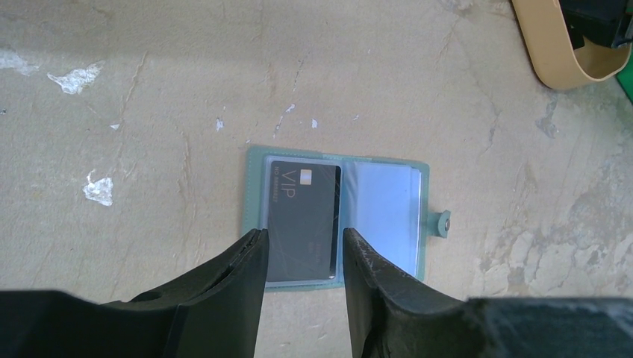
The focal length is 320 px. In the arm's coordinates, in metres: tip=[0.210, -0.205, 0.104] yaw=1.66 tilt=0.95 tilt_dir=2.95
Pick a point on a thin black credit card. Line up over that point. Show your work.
Thin black credit card: pixel (304, 188)
Where the gripper would land: (263, 224)
Offset right in the picture ≈ 0.026 m
Offset up in the picture ≈ 0.026 m
Picture right, in the arm's axes = (cos(yaw), sin(yaw)) = (cos(1.66), sin(1.66)) = (-0.089, 0.996)
Picture up, in the arm's axes = (-sin(yaw), cos(yaw)) = (-0.996, -0.089)
Move = offset right * picture right + offset up * picture up = 0.026 * (-0.089, 0.996) + 0.026 * (-0.996, -0.089) = (-0.028, 0.024) m
New position = tip + move = (0.210, -0.205) + (-0.028, 0.024) = (0.182, -0.181) m
Length of the move = sqrt((-0.028)^2 + 0.024^2) = 0.037 m
Lined up to begin with (within 0.02 m)? 0.037 >= 0.02, so no
